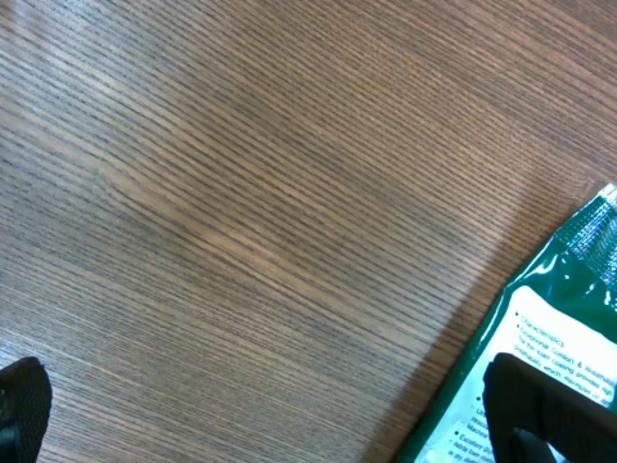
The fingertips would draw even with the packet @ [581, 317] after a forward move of 7 cm.
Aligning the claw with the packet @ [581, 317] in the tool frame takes 13 cm right and 3 cm down.
